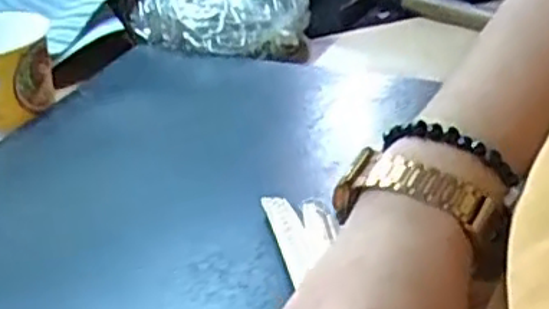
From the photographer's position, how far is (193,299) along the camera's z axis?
1.439 ft

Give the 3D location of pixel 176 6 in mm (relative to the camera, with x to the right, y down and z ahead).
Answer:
(-92, -139, 744)

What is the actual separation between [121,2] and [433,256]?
0.53 metres

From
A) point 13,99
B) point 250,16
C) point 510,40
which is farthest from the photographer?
point 250,16

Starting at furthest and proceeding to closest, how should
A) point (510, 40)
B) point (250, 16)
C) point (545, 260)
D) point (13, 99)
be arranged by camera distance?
point (250, 16) > point (13, 99) > point (510, 40) > point (545, 260)

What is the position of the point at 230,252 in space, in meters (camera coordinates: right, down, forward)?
(-0.026, 0.057, 0.473)

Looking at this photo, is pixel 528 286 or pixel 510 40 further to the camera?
pixel 510 40

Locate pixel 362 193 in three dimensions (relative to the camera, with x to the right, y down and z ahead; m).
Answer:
(0.037, 0.016, 0.335)

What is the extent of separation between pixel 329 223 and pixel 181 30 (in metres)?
0.32

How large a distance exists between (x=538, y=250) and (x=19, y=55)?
477mm

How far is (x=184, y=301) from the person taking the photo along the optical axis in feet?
1.44

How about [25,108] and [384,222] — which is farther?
[25,108]

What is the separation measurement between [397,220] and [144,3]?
0.51 m

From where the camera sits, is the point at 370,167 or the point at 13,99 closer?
the point at 370,167

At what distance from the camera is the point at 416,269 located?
31.0cm

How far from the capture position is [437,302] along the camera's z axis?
311 mm

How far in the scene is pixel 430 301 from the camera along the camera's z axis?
31.0cm

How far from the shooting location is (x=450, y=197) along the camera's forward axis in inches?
12.57

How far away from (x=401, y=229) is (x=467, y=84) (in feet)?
0.30

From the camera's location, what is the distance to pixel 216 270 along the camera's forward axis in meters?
0.46

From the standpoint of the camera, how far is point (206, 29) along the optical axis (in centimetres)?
71.5

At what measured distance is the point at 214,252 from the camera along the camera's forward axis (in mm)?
473

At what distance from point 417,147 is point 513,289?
0.08 meters
